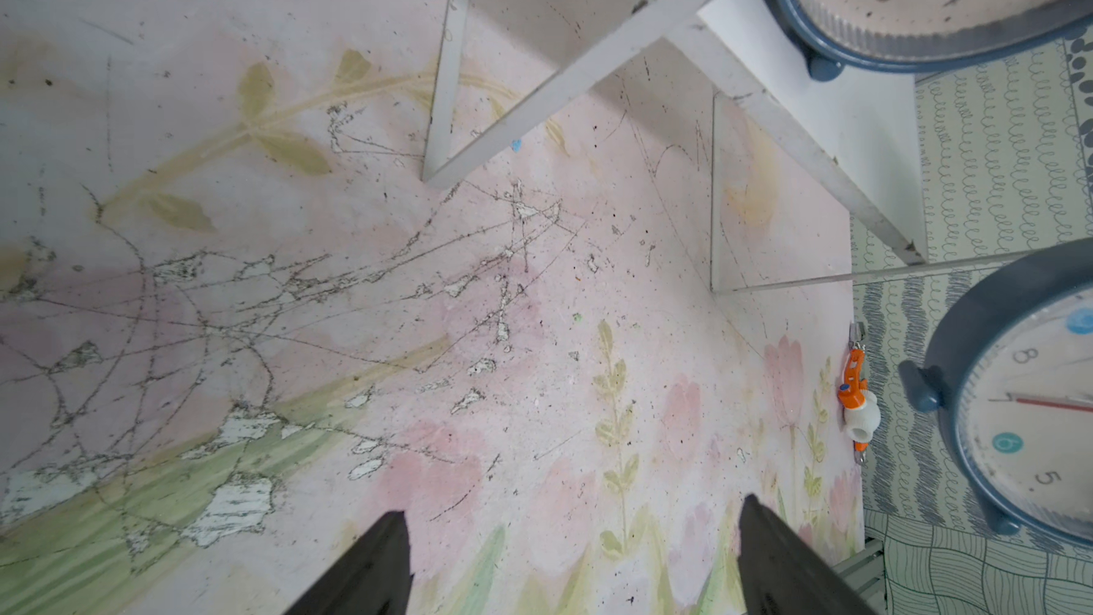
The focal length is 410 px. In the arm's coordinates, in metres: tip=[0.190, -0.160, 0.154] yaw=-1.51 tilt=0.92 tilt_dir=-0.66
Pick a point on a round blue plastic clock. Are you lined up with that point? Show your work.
Round blue plastic clock: pixel (1044, 377)
Where the gripper would land if lowered straight down: (386, 451)
Error right in the image ≈ 0.198 m
Error up in the image ≈ 0.031 m
Image right, in the arm's axes = (cos(yaw), sin(yaw)) = (cos(-1.51), sin(-1.51)) = (0.061, -0.998)
Image up, in the arm's axes = (-sin(yaw), cos(yaw)) = (0.998, 0.061)
Move = error right × image right + error up × image up = 0.198 × (0.061, -0.998) + 0.031 × (0.998, 0.061) = (0.043, -0.196) m
Goal = tip + move = (0.190, -0.160) + (0.043, -0.196) = (0.233, -0.356) m
Length of the move = √(0.043² + (-0.196)²) = 0.201 m
Lined up (within 0.02 m)? 0.201 ≥ 0.02, so no
